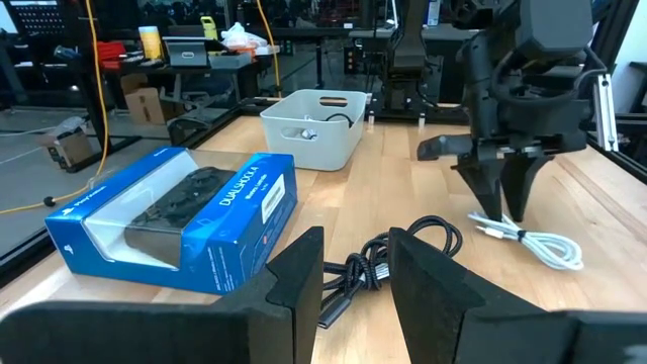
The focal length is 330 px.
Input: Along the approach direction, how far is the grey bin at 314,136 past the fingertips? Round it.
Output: Roughly 40 cm.
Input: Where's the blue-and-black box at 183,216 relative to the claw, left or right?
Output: Should be left.
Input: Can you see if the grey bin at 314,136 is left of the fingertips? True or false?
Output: true
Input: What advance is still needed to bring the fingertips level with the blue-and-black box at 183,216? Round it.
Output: Roughly 18 cm.
